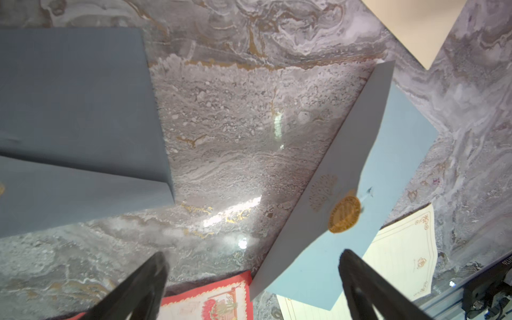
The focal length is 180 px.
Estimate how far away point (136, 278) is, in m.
0.074
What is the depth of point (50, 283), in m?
0.130
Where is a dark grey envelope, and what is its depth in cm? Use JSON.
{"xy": [84, 163], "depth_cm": 11.7}
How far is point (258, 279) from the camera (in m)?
0.161
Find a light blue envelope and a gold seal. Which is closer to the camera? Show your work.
Light blue envelope: pixel (383, 141), depth ≈ 17.5 cm
Gold seal: pixel (345, 212), depth ≈ 10.7 cm
Depths: 10.7 < 17.5
Answer: gold seal
